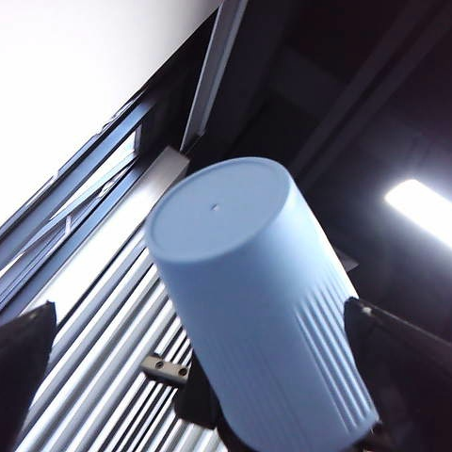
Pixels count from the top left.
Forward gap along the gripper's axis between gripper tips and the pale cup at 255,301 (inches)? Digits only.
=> 1.2
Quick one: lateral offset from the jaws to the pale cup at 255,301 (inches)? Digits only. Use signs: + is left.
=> -0.8
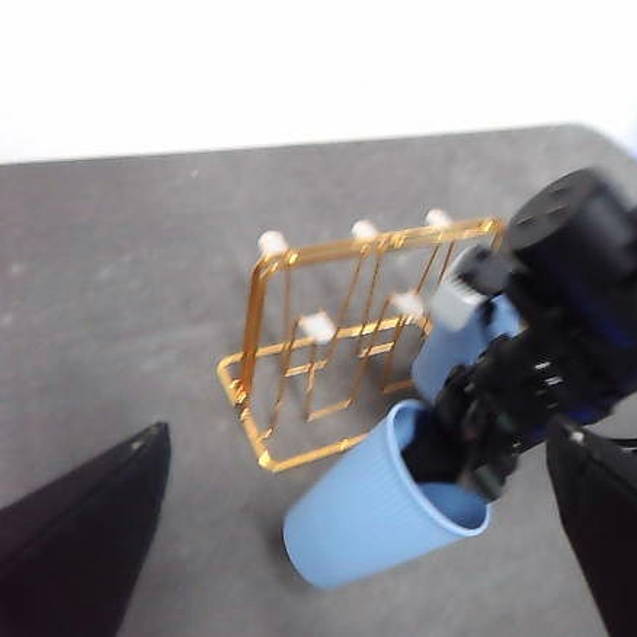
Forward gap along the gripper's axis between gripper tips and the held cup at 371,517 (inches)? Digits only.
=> 7.5
